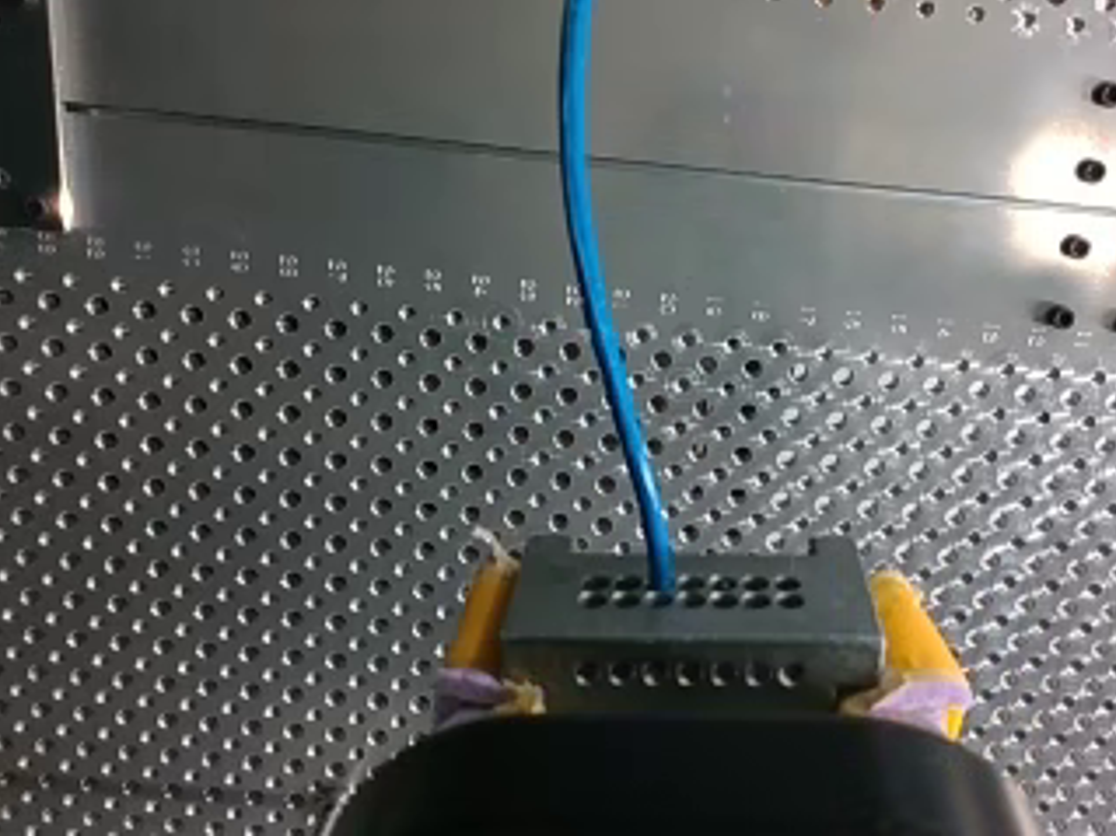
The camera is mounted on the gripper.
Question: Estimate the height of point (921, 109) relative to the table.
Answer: Approx. 0.0 cm

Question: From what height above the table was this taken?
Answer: Approx. 42.7 cm

